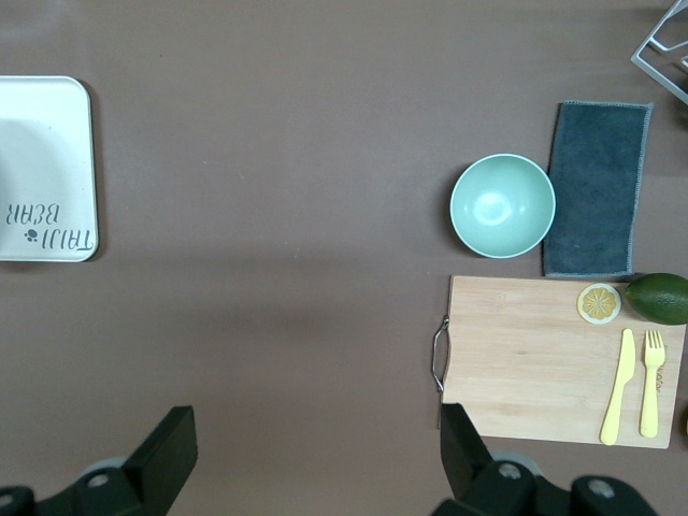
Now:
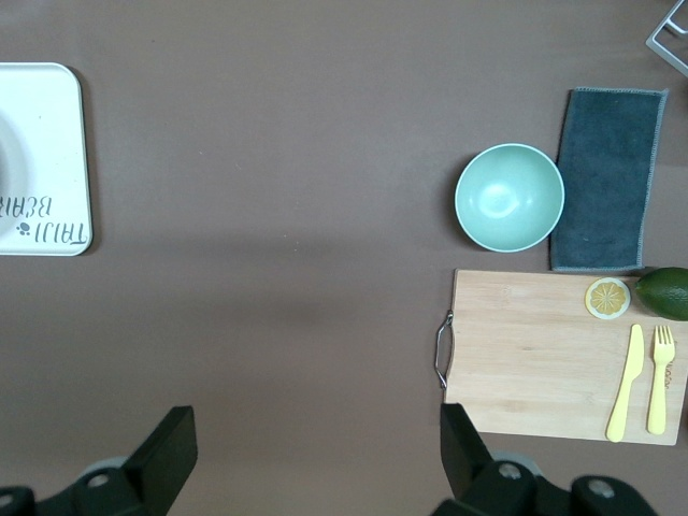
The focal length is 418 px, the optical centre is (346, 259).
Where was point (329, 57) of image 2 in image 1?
[329, 71]
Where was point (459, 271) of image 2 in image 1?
[455, 277]
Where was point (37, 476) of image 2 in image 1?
[37, 478]
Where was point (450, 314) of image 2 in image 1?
[447, 319]
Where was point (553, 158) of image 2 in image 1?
[544, 168]
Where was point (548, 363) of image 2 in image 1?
[542, 367]
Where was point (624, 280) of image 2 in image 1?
[614, 285]
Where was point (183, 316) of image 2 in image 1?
[185, 321]
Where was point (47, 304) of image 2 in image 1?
[52, 309]
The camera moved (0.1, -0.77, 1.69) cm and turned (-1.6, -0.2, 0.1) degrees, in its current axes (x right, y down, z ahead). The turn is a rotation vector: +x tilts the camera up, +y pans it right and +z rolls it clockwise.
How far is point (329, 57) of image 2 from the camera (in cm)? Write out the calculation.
Same point in image 1: (329, 71)
Lens distortion: small
With the camera's turn undone = (329, 71) rotated by (1.6, 0.2, -0.1) degrees = (330, 57)
Shift in x = 330 − 329 = 1 px, too small to triangulate
Estimated depth ≈ 54.7 cm
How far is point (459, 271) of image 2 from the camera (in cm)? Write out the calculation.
Same point in image 1: (455, 277)
Lens distortion: small
With the camera's turn undone = (455, 277) rotated by (1.6, 0.2, -0.1) degrees = (456, 265)
Shift in y = 265 − 271 = -6 px, too small to triangulate
Estimated depth ≈ 57.0 cm
